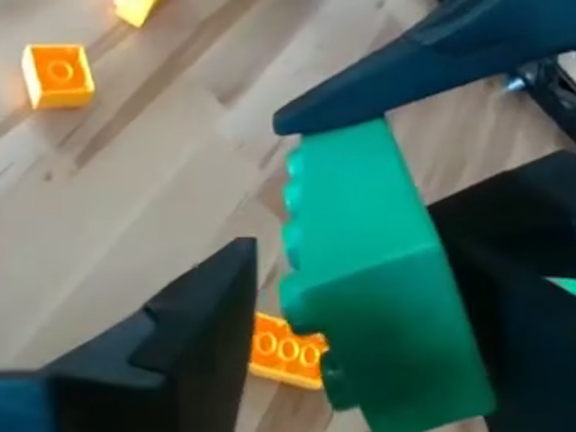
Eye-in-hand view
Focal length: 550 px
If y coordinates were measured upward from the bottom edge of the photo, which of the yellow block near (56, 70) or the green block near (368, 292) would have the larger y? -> the yellow block
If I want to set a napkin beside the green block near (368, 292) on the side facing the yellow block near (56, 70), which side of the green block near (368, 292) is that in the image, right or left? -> left
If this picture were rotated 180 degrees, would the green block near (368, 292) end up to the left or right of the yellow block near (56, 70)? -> left
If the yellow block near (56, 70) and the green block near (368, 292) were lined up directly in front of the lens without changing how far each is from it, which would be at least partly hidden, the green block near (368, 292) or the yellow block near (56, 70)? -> the yellow block
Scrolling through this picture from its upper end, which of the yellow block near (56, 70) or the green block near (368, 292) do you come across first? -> the yellow block
